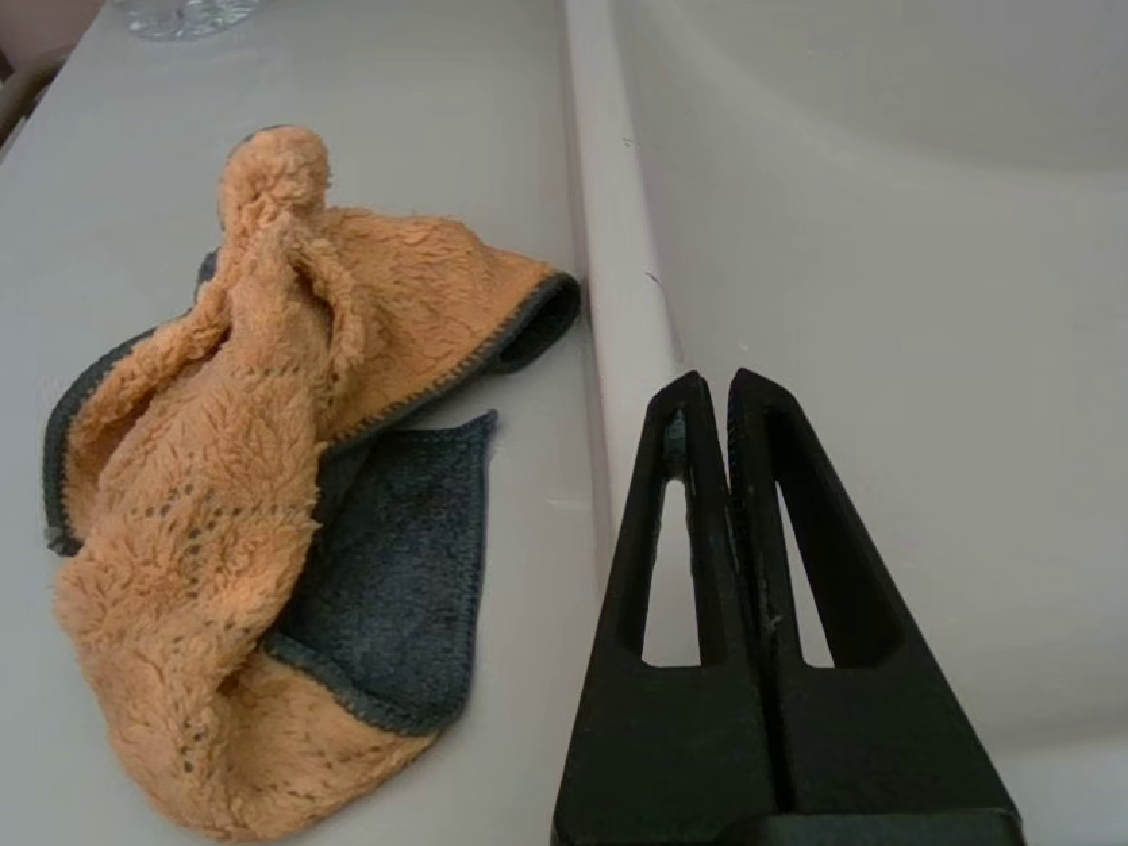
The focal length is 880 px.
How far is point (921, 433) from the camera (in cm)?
28.4
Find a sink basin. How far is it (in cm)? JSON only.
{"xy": [949, 154], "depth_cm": 37.6}
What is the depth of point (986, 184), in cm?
37.0
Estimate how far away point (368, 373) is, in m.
0.213
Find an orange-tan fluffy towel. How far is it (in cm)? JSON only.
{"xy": [283, 529], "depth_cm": 17.7}
